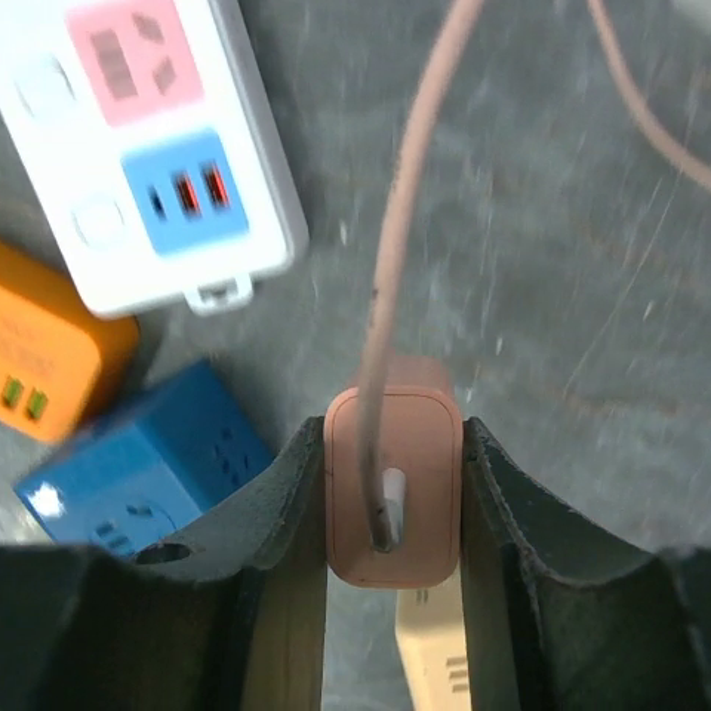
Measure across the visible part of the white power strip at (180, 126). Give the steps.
Real size ~ 8.1 cm
Endpoints: (28, 174), (266, 100)
Size in the image = sqrt((266 - 28)**2 + (174 - 100)**2) = 249 px
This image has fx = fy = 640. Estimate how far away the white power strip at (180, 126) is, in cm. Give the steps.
Distance = focal length * real size / size in the image = 640 * 8.1 / 249 = 20.8 cm
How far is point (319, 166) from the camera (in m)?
0.231
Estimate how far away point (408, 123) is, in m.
0.224
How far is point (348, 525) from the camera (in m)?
0.123
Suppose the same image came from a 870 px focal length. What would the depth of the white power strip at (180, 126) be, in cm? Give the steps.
Distance = focal length * real size / size in the image = 870 * 8.1 / 249 = 28.3 cm
